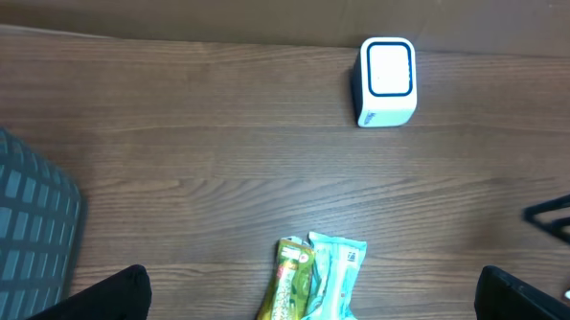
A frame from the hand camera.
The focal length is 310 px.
Q: Fingertips to the grey plastic basket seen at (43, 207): how far? Report lengths in centimeters. Roughly is fine.
A: 37 centimetres.
Q: If the hand keeps moving straight where it points, how far until the fingertips are level with the teal packet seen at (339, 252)? Report lengths in centimeters. Roughly is fine.
A: 28 centimetres.
Q: Relative to the hand, does the teal packet fall on the left or right?
A: Right.
